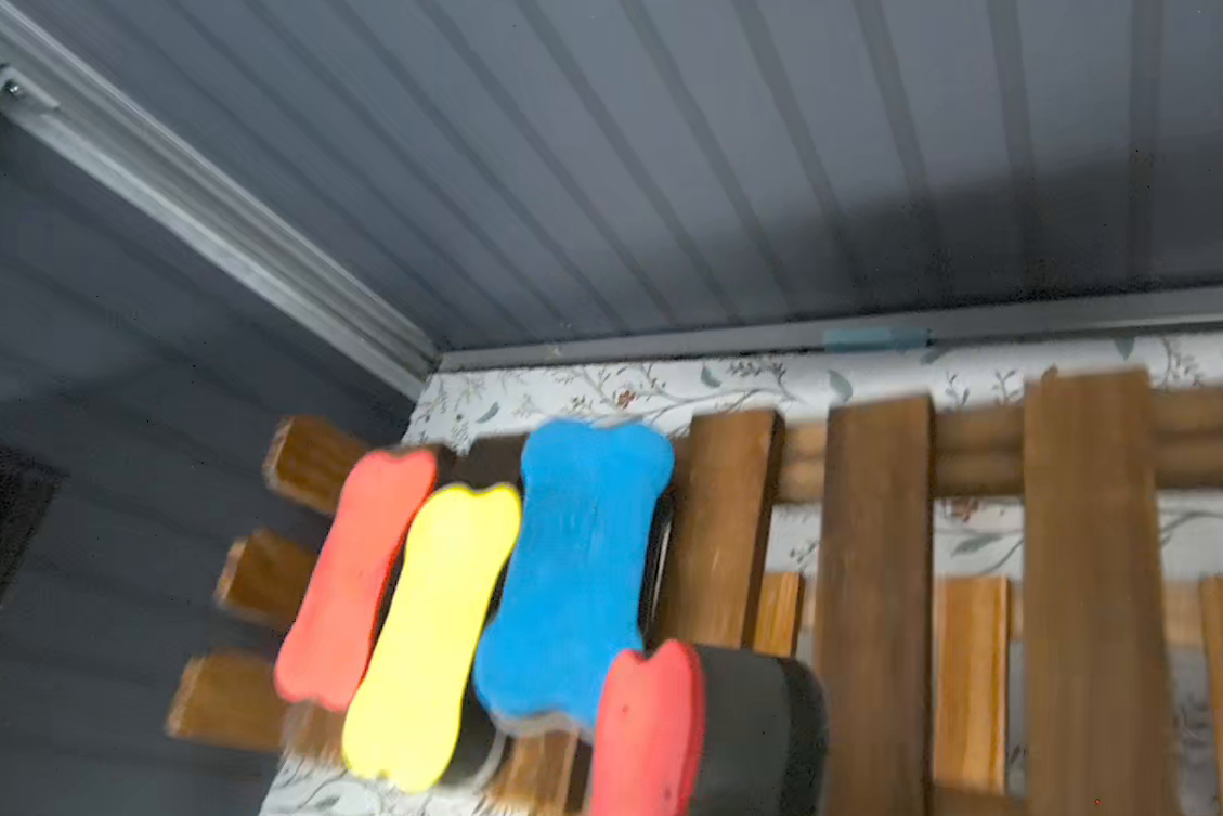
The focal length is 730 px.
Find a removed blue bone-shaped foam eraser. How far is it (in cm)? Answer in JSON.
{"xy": [598, 475], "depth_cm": 18.1}
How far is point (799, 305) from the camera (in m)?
0.55
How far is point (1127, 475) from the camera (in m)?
0.14
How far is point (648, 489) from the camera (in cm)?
17.9
